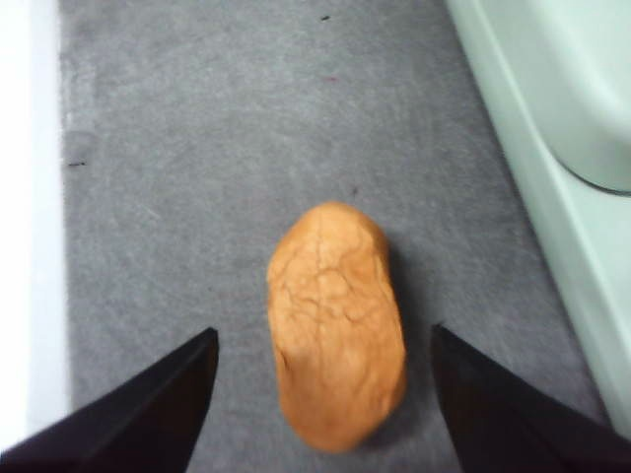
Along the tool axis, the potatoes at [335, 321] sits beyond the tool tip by 3 centimetres.
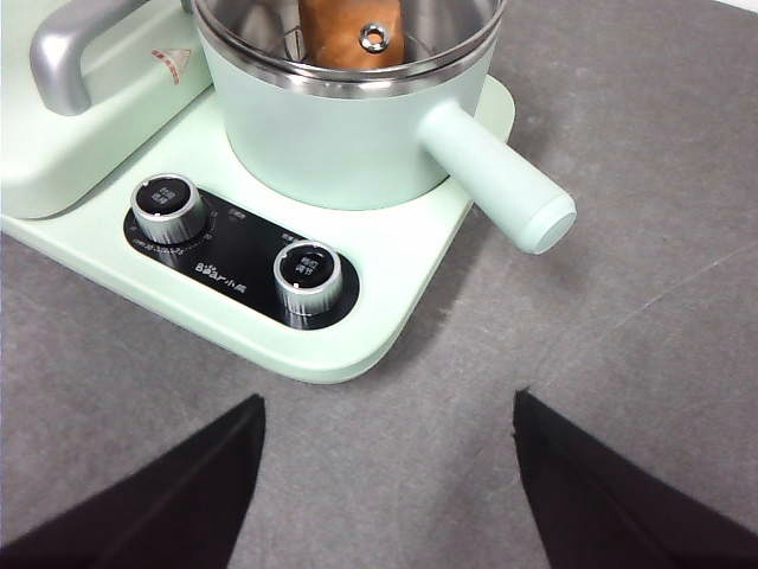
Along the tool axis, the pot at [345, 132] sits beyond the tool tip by 16 centimetres.
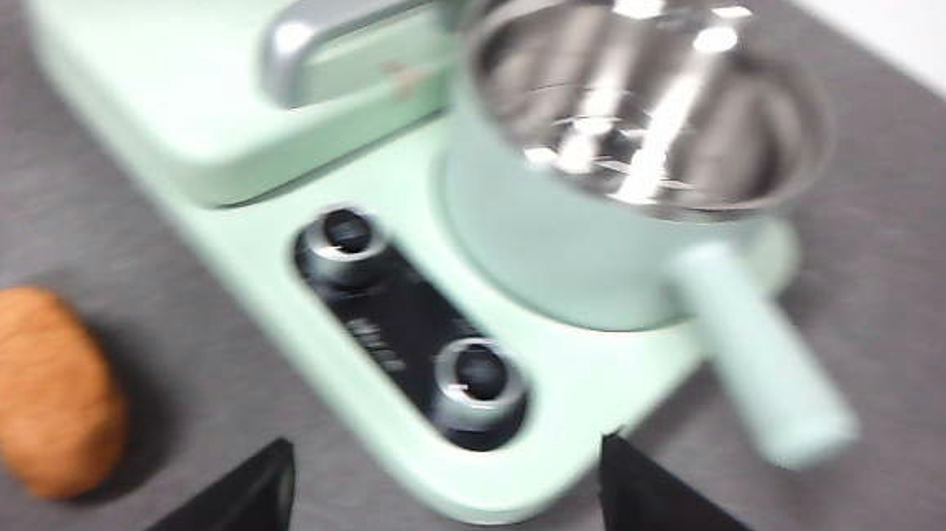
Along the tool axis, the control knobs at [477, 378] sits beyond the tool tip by 16 centimetres.
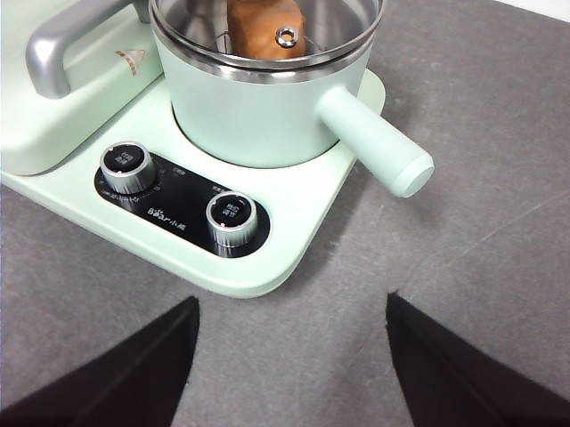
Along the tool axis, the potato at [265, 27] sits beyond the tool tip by 21 centimetres.
